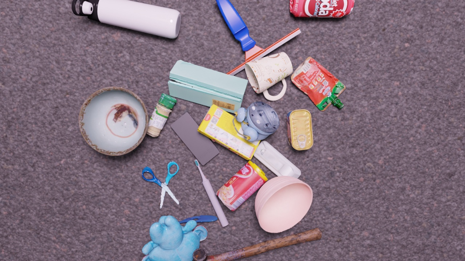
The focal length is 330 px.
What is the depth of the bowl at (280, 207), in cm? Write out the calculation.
Opposite edges: (254, 204), (311, 204)
Real size ≈ 14.0 cm
Apparent size = 311 - 254 = 57 px
Depth = focal length · real size / apparent size = 330 · 14.0 / 57 = 81.1 cm
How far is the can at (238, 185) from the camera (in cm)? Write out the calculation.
Opposite edges: (223, 204), (261, 169)
Real size ≈ 12.9 cm
Apparent size = √((261 - 223)² + (204 - 169)²) = 52 px
Depth = focal length · real size / apparent size = 330 · 12.9 / 52 = 81.9 cm
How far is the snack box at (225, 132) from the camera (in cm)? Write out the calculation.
Opposite edges: (204, 117), (257, 147)
Real size ≈ 15.2 cm
Apparent size = √((257 - 204)² + (147 - 117)²) = 61 px
Depth = focal length · real size / apparent size = 330 · 15.2 / 61 = 82.2 cm
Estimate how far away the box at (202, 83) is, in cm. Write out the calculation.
Opposite edges: (169, 75), (243, 98)
Real size ≈ 19.2 cm
Apparent size = √((243 - 169)² + (98 - 75)²) = 77 px
Depth = focal length · real size / apparent size = 330 · 19.2 / 77 = 82.3 cm
